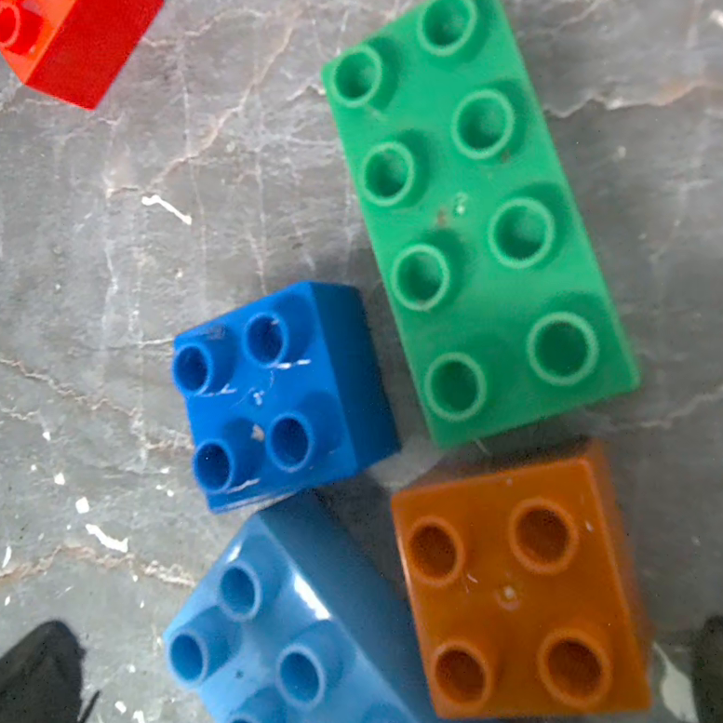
**Question:** Give me the depth of the small blue square brick at x=273, y=370.
A) 6.6 cm
B) 3.9 cm
C) 11.1 cm
D) 18.6 cm
**Answer:** C) 11.1 cm

**Question:** Range to the orange square brick at x=515, y=548?
A) 17.9 cm
B) 8.7 cm
**Answer:** B) 8.7 cm

**Question:** Could you tell me whether the orange square brick at x=515, y=548 would fit into a gap 2 cm wide?
A) Yes
B) No
**Answer:** B) No

